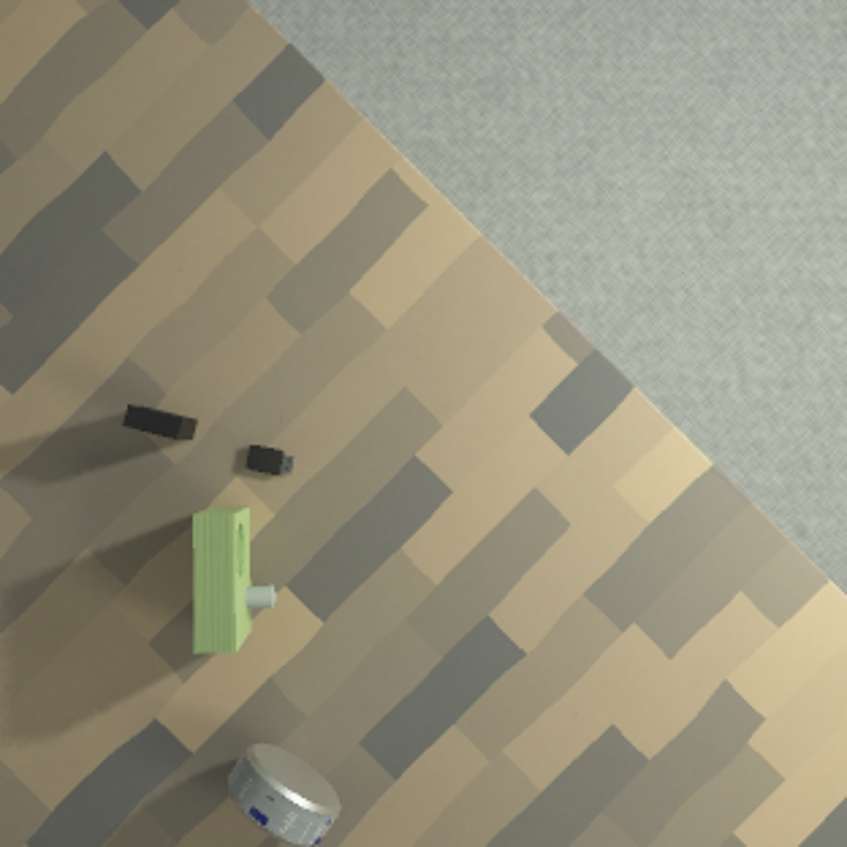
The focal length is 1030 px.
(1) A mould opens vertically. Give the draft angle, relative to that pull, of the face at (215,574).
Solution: 90°
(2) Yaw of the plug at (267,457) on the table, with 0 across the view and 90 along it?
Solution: 11°
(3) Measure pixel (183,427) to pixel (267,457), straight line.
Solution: 8 cm
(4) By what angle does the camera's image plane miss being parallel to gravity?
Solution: 88°
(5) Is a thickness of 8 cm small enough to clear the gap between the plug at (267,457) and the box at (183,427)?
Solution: no
